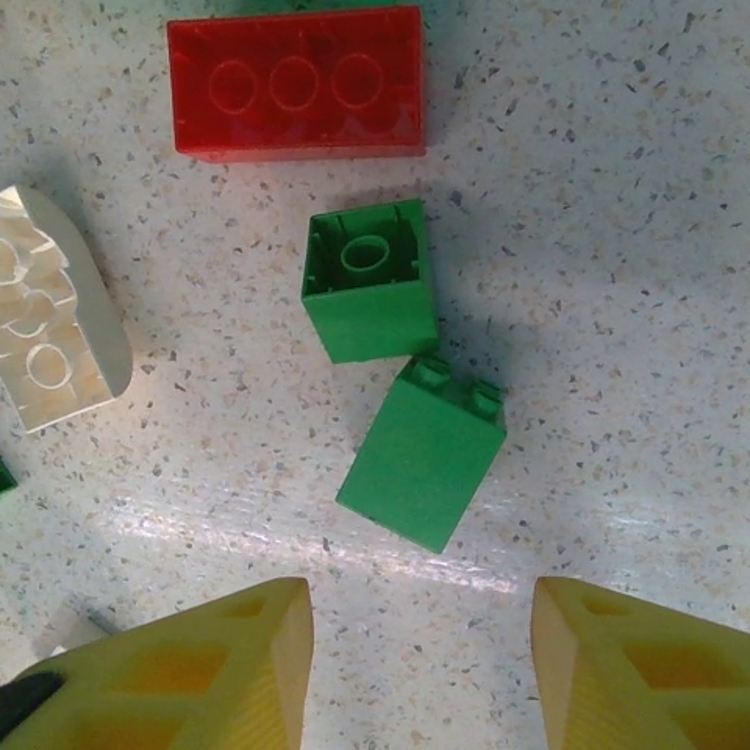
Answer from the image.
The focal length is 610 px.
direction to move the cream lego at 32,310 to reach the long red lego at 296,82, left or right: right
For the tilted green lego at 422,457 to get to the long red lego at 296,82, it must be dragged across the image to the left.
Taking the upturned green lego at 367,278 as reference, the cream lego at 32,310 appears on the left side in the photo.
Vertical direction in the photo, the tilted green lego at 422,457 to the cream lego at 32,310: up.
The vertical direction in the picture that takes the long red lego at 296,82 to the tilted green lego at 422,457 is down.
